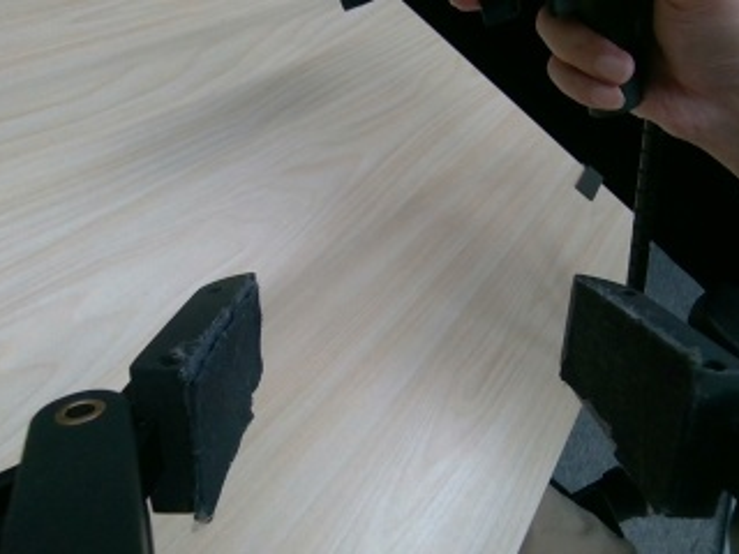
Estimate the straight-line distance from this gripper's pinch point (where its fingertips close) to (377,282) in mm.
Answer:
209

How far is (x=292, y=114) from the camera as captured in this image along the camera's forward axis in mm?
365

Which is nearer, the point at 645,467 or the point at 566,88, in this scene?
the point at 645,467

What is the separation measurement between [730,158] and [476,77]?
0.976ft

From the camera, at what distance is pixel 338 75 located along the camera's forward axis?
407mm

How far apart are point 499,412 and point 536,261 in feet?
0.447

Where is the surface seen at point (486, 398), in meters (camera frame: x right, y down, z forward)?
(0.073, 0.076, 0.312)

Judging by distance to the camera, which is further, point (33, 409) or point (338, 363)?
point (338, 363)

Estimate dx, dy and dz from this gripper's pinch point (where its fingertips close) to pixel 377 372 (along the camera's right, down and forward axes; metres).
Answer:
(-0.005, 0.048, 0.178)

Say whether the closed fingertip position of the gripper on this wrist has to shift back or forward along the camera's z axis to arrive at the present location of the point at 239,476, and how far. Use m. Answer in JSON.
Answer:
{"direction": "forward", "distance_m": 0.122}

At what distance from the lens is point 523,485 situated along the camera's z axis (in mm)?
292

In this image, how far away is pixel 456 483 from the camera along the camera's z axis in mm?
277

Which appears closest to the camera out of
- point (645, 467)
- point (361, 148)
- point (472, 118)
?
point (645, 467)

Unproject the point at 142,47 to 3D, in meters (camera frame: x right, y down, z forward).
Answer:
(-0.154, -0.156, 0.338)

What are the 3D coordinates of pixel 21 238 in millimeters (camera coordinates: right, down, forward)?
(-172, -19, 247)

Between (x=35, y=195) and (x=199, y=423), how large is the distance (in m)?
0.252

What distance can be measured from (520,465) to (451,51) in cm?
38.8

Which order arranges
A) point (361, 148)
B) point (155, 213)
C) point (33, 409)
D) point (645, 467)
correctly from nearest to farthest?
1. point (645, 467)
2. point (33, 409)
3. point (155, 213)
4. point (361, 148)

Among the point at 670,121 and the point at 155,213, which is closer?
the point at 670,121

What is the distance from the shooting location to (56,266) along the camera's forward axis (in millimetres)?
247

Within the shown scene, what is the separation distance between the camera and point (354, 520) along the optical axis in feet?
0.808

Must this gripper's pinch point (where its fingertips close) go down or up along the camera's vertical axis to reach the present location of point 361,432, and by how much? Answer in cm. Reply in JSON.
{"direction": "down", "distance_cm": 7.7}

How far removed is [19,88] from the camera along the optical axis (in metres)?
0.286

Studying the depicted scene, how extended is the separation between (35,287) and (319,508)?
17.4 centimetres

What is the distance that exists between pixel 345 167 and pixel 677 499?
31.6 cm

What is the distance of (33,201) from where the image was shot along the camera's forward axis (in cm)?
25.9

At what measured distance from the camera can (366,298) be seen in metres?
0.313
